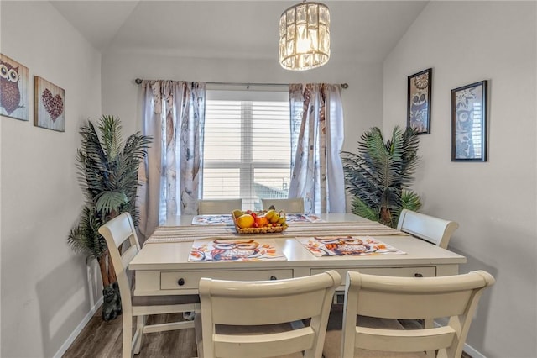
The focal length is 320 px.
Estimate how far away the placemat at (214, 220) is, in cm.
217.8
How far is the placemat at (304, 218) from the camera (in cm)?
230.9
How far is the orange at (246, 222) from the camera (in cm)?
178.0
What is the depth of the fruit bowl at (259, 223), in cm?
180.7
